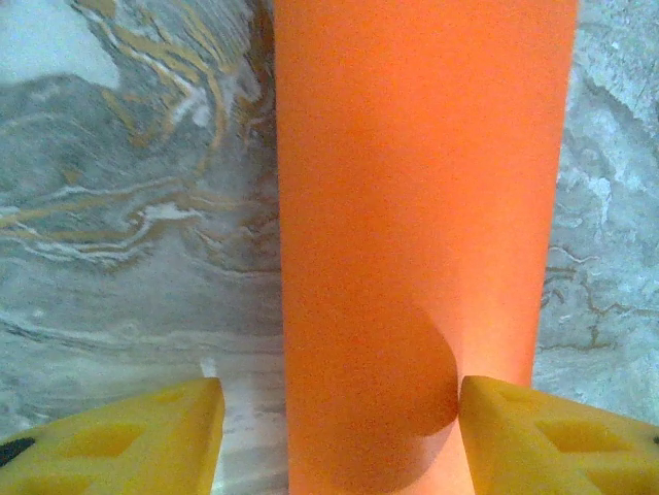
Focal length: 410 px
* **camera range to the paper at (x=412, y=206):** 81 millimetres
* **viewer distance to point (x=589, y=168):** 140 millimetres
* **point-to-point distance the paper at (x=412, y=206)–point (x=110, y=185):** 61 millimetres
